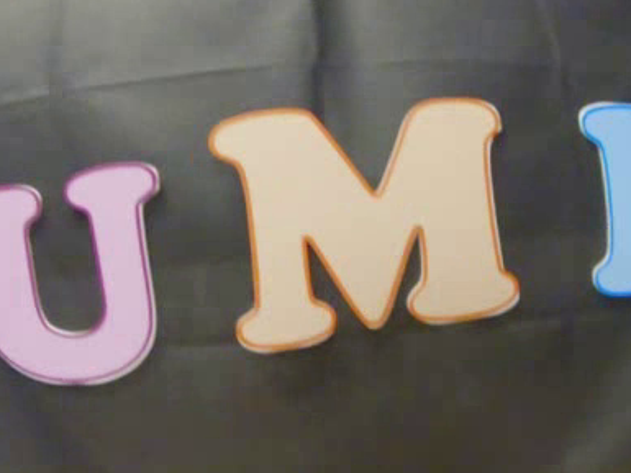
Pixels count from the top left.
how far pixel (304, 382) from pixel (110, 459)
(Unit: centimetres) Roughly 27.2 cm.
How far apart are pixel (487, 468) and pixel (192, 452) in real space, point to point in centimetres? Roughly 38.5 cm.
How far is pixel (25, 10) from where the picture was taken in centimetres? Roughly 64.7 cm.
